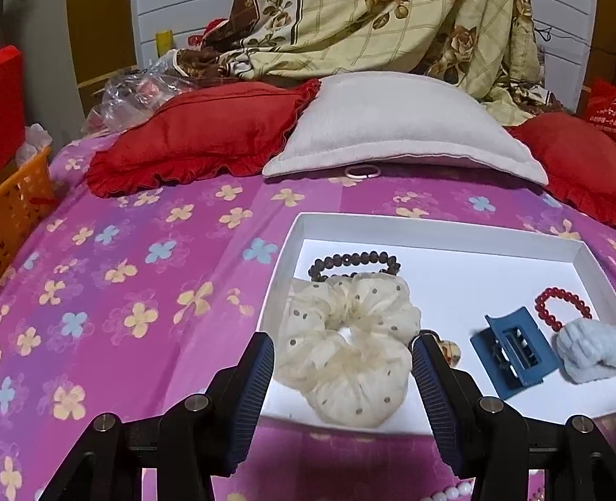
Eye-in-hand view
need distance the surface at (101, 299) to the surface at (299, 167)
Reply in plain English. A straight line from the surface at (101, 299) to the surface at (299, 167) would be 11.6 inches long.
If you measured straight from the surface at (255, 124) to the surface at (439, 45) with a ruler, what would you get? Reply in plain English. In the real scene, the surface at (255, 124) and the surface at (439, 45) are separated by 27.4 inches, point to point.
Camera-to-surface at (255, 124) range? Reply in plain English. Looking through the camera, the surface at (255, 124) is about 18.6 inches away.
